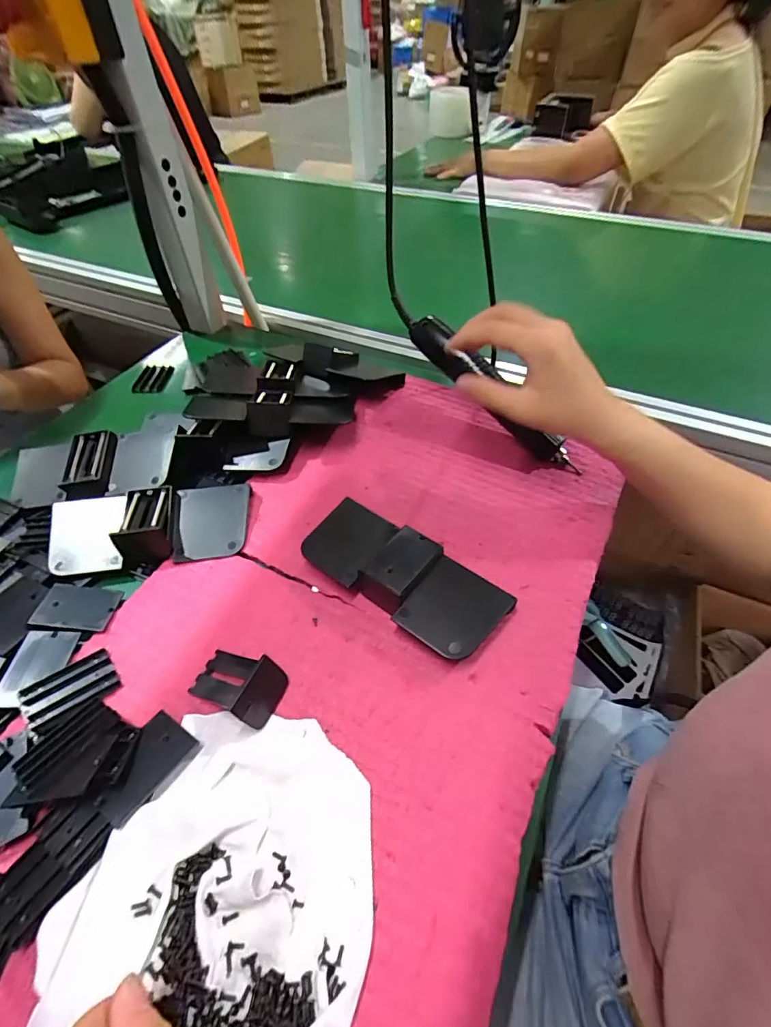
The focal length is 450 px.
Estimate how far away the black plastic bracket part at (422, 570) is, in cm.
34.9
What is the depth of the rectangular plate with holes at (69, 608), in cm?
34.8
